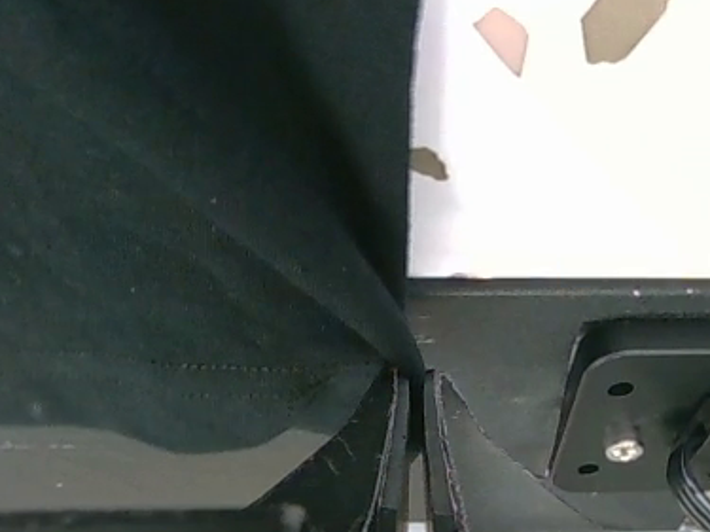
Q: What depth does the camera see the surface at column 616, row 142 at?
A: 13 centimeters
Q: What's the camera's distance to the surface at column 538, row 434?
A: 20 centimeters
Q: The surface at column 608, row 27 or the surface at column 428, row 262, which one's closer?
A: the surface at column 608, row 27
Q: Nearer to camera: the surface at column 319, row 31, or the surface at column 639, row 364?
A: the surface at column 319, row 31
